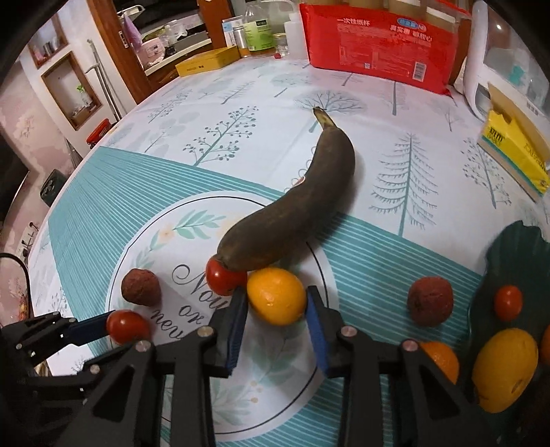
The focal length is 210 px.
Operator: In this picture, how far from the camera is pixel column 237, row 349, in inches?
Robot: 3.3 in.
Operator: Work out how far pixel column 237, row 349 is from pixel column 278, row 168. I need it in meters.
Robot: 0.150 m.
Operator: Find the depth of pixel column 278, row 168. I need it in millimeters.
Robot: 182 mm.
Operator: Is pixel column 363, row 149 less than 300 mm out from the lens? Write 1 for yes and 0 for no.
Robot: 1
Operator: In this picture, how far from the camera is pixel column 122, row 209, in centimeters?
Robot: 20.0 cm.
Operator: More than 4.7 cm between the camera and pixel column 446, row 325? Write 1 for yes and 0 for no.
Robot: 1
